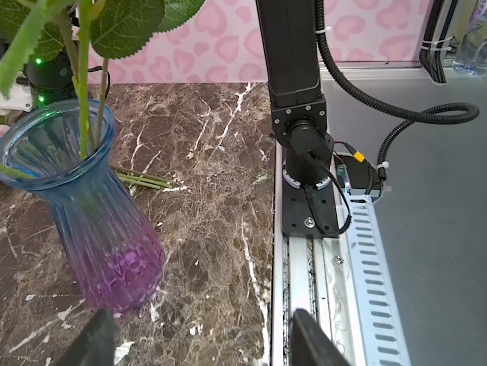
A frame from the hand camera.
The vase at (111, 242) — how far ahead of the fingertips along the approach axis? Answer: The vase at (111, 242): 17.4 centimeters.
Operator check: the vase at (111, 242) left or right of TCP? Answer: Left, as far as I can tell.
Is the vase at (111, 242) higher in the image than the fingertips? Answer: Yes.
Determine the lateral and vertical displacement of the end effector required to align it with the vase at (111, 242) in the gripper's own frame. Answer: Move the gripper 8.7 centimeters left and 13.2 centimeters down.
